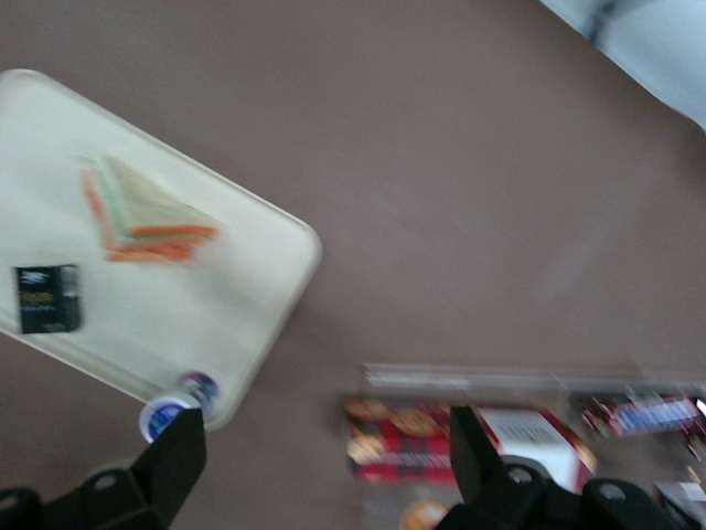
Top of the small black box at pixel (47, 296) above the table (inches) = 1.0
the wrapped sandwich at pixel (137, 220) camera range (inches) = 18.3
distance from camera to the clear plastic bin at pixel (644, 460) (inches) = 20.6
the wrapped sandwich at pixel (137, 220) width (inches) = 3.7
